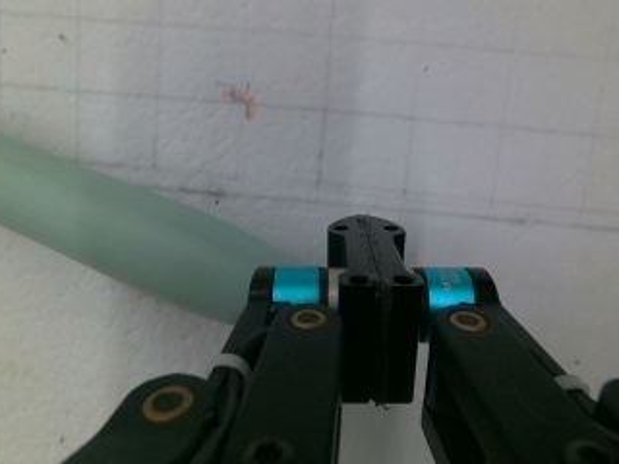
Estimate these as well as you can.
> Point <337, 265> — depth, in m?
~0.092 meters
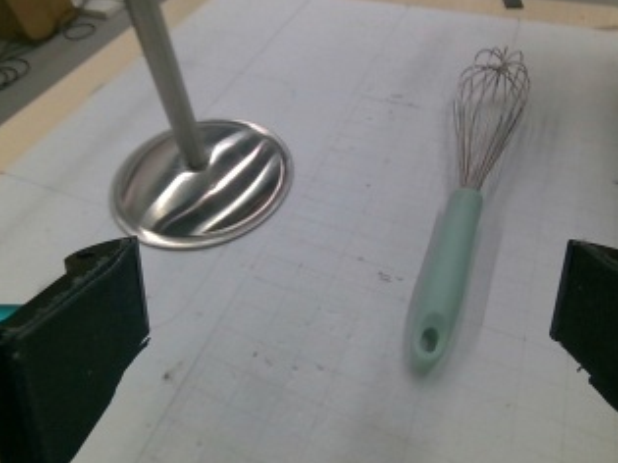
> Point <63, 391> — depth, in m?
~0.061 meters
